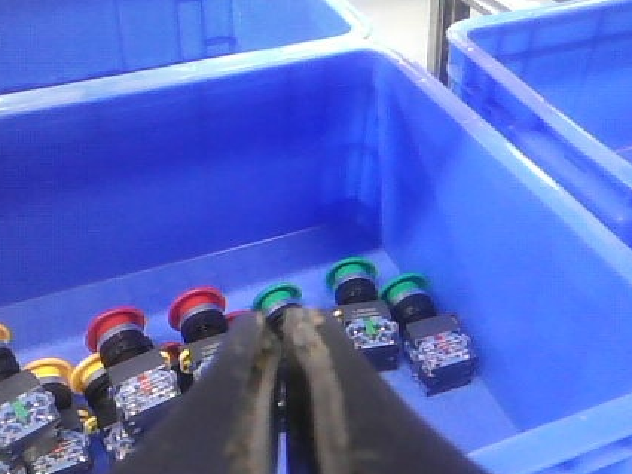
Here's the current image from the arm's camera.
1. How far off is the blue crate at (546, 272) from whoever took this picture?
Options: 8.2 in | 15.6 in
15.6 in
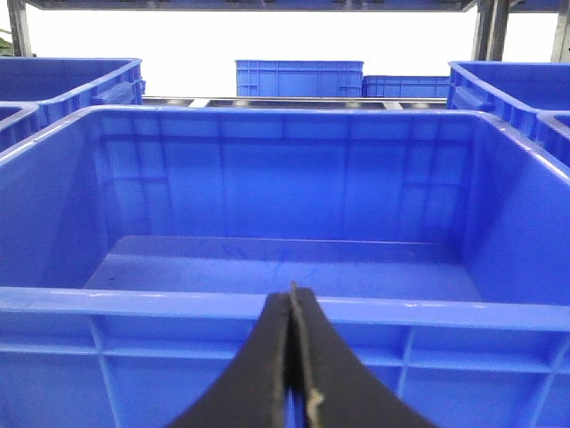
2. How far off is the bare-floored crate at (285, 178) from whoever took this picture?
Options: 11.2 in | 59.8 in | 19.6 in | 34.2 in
19.6 in
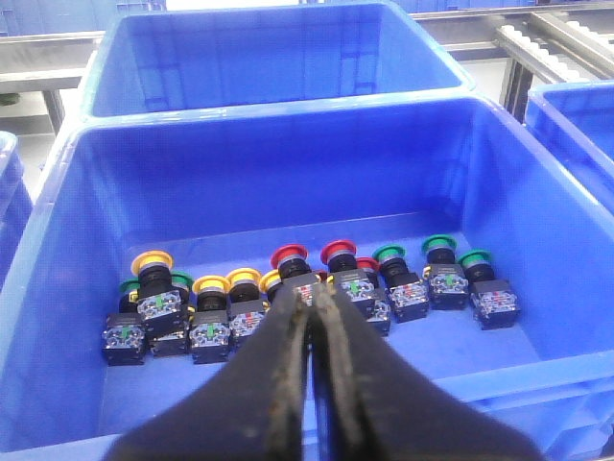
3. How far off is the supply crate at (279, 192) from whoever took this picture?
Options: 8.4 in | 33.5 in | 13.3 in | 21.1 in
21.1 in
